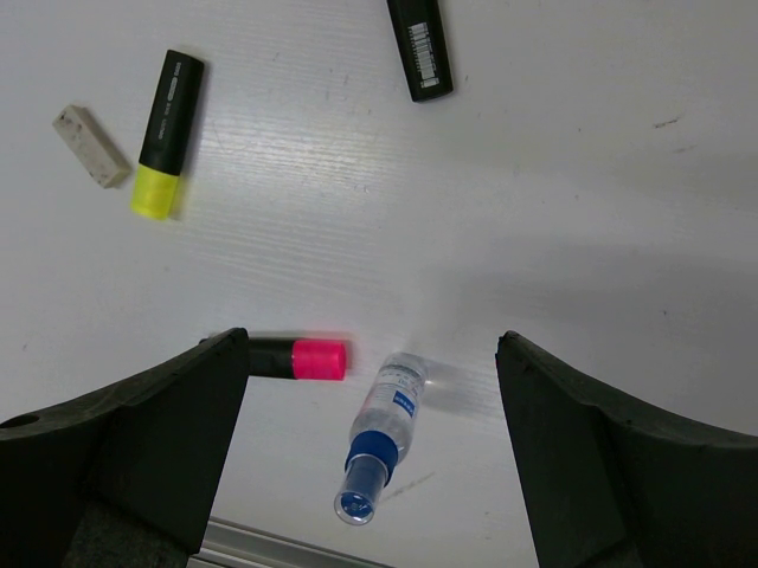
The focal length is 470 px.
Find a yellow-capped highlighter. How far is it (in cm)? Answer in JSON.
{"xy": [169, 124], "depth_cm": 28.7}
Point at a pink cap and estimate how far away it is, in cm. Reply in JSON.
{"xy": [320, 360], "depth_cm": 30.0}
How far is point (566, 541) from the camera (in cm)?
9.1
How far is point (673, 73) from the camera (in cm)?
24.3
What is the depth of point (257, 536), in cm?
36.3
